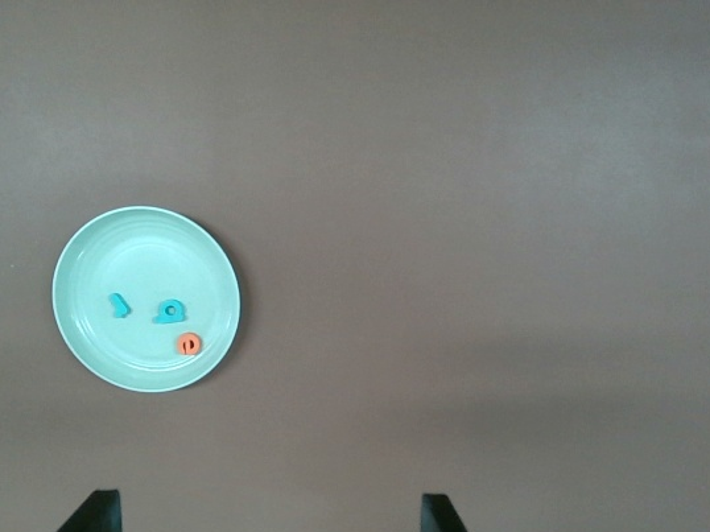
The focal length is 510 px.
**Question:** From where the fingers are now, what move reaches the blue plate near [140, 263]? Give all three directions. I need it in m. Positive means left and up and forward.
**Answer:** [0.168, 0.074, 0.399]

